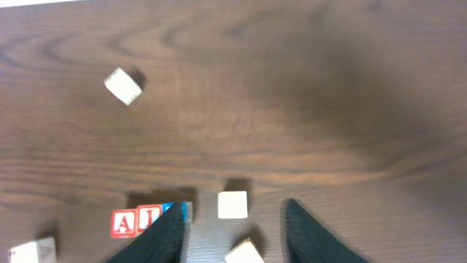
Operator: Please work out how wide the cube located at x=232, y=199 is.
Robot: 33 mm
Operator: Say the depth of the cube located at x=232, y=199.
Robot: 278 mm
